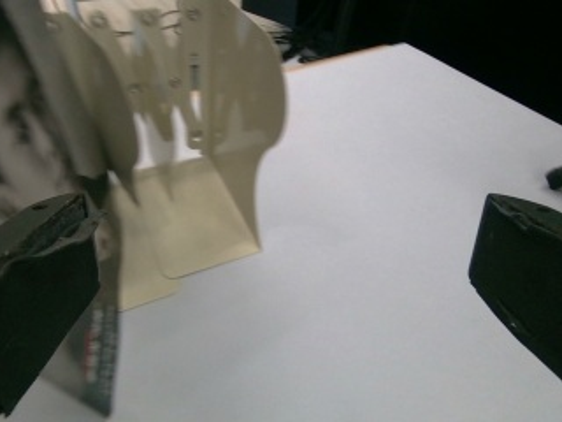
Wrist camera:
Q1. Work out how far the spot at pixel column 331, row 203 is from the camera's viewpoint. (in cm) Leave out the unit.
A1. 38.5

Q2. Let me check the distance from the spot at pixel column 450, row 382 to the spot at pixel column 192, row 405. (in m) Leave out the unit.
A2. 0.181

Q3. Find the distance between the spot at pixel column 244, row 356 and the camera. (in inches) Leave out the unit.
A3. 10.5

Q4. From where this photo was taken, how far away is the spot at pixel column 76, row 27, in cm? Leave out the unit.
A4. 25.0

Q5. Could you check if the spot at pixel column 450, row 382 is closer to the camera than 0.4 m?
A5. yes

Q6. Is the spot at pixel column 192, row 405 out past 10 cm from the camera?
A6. yes

